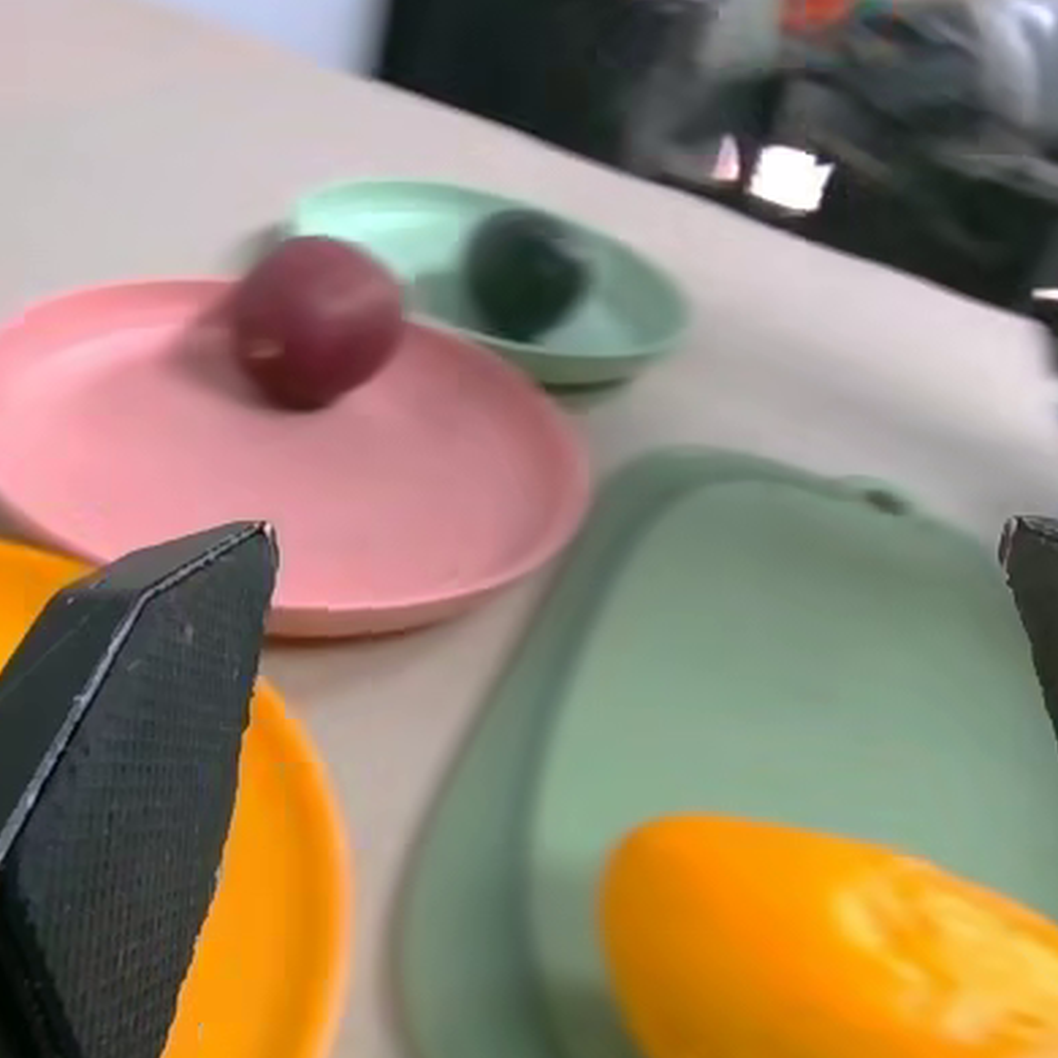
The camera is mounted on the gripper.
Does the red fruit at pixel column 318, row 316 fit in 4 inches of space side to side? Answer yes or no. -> Yes.
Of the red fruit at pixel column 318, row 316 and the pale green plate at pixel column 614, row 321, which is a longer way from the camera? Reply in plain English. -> As for the red fruit at pixel column 318, row 316 and the pale green plate at pixel column 614, row 321, the farther away is the pale green plate.
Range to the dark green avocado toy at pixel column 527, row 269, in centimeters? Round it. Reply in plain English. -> Along the camera's viewing axis, the dark green avocado toy at pixel column 527, row 269 is 46 centimeters out.
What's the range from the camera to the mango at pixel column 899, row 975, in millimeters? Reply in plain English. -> Relative to the camera, the mango at pixel column 899, row 975 sits at a depth of 170 millimeters.
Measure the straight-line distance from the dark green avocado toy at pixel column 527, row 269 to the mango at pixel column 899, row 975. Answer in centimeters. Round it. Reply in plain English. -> The vector from the dark green avocado toy at pixel column 527, row 269 to the mango at pixel column 899, row 975 has a length of 34 centimeters.
